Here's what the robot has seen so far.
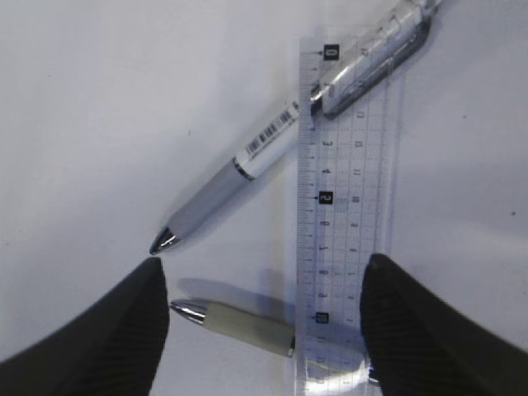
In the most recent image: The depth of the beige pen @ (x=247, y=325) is one hundred seventy-three millimetres.
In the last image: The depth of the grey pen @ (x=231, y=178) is one hundred fifty-two millimetres.
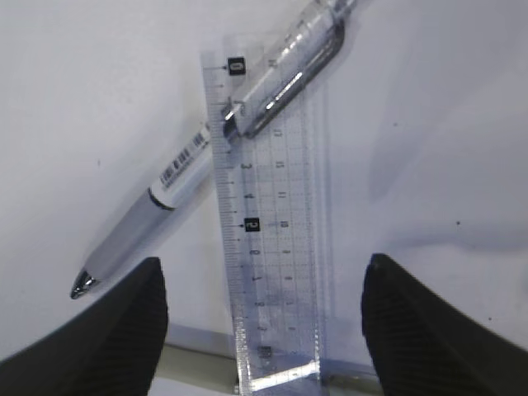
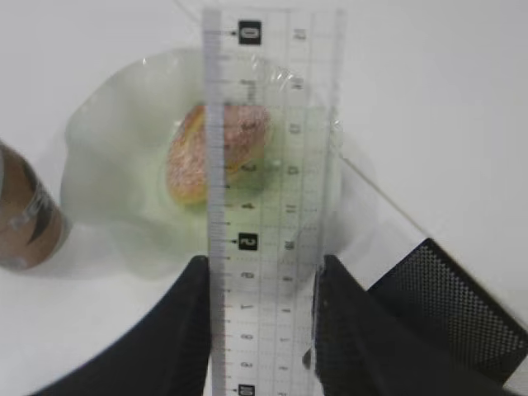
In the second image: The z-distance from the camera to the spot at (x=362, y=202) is one hundred forty-one millimetres.
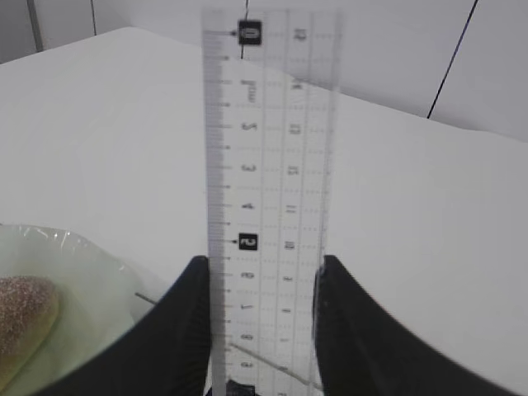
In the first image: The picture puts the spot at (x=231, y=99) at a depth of one hundred fifty-four millimetres.
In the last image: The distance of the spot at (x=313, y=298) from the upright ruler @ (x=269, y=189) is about thirty-four millimetres.
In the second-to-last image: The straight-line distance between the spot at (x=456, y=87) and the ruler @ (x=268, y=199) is three hundred ninety-seven millimetres.
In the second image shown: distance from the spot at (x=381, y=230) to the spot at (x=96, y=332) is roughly ninety-eight millimetres
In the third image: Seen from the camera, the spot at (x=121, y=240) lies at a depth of three hundred eighteen millimetres.
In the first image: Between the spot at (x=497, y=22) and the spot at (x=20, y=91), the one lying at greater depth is the spot at (x=20, y=91).
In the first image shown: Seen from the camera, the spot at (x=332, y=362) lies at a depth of one hundred seventy millimetres.
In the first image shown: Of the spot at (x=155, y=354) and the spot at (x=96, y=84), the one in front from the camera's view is the spot at (x=155, y=354).
